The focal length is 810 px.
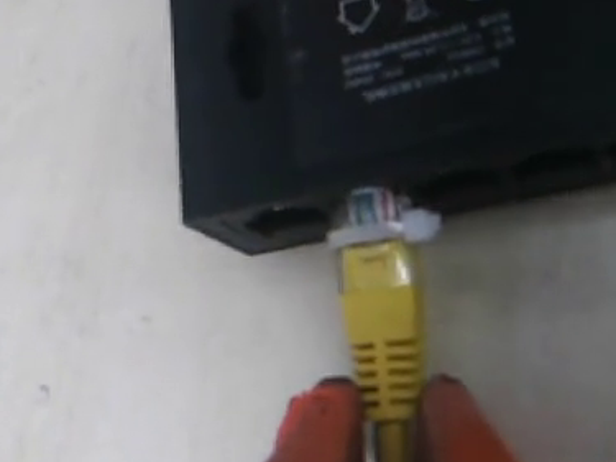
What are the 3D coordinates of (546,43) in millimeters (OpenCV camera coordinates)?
(33, -26, 108)

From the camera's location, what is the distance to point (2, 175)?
17.8 centimetres

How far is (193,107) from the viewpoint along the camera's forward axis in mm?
129

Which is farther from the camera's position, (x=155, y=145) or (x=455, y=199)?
(x=155, y=145)

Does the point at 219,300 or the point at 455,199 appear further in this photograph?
the point at 219,300

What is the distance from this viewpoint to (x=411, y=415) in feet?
0.345

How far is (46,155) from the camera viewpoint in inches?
6.85

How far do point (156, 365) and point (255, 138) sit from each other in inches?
2.08

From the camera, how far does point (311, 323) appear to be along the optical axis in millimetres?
142

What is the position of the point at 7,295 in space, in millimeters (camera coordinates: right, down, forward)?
(-60, 13, 170)

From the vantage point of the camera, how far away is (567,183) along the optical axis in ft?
0.394

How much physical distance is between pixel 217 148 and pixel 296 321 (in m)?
0.036

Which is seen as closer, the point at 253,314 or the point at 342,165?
the point at 342,165

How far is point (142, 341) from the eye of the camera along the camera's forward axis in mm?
155

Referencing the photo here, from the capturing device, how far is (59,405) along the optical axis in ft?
0.522

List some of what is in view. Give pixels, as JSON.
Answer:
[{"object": "yellow ethernet cable", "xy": [383, 319]}, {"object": "clear plug", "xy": [381, 211]}]

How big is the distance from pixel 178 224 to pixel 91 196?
2.2 cm

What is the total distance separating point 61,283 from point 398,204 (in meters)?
0.083
